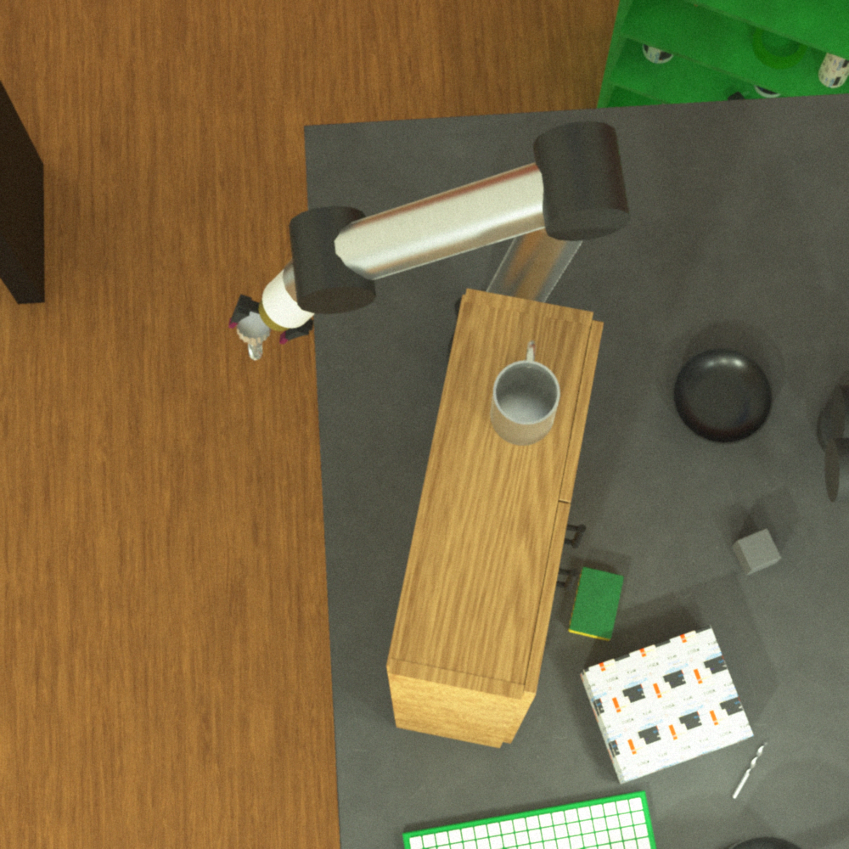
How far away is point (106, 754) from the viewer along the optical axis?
348.3 cm

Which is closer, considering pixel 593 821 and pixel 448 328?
pixel 593 821

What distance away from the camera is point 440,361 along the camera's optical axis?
278.3cm

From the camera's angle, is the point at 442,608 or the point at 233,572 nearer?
the point at 442,608

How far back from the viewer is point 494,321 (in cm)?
214.8

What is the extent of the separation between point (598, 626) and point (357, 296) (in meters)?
0.679

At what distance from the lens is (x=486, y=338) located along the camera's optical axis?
214.3 cm

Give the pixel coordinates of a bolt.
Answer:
(253, 334)

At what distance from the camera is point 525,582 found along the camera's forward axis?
2065 millimetres

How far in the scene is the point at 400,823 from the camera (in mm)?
2598

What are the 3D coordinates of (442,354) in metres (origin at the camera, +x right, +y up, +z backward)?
(0.028, 0.109, -2.786)

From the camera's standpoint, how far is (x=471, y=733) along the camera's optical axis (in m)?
2.509

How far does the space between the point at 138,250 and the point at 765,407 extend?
1.554 m

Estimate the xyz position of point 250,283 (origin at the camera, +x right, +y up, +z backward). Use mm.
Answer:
(-365, 294, -3738)

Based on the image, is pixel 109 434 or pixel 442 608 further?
pixel 109 434

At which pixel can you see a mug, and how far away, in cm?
(525,401), 211.8 cm

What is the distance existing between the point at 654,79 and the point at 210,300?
1020 millimetres

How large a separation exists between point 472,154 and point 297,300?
0.689 metres

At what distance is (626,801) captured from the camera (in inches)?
101.93
